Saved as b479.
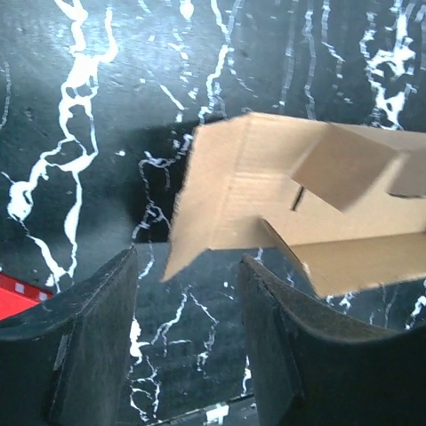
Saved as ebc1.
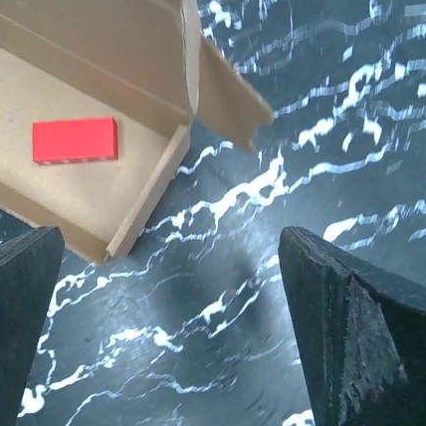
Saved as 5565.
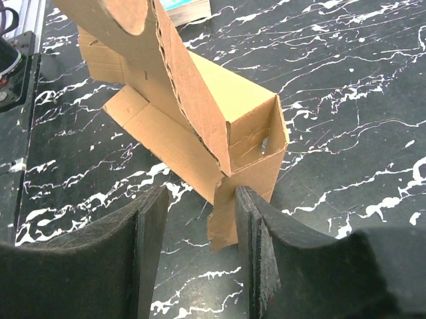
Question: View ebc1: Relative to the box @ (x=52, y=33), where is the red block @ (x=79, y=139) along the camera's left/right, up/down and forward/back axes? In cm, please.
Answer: 0.4 right / 5.8 down / 4.3 forward

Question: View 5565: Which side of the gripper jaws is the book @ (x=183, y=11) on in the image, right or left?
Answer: left

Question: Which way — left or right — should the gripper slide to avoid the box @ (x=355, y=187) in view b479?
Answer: left

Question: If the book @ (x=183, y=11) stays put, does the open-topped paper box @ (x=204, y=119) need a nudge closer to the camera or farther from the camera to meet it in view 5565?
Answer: farther

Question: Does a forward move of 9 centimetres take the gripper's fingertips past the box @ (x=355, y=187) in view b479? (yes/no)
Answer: yes

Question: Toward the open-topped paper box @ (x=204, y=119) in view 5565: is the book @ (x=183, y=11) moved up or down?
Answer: down

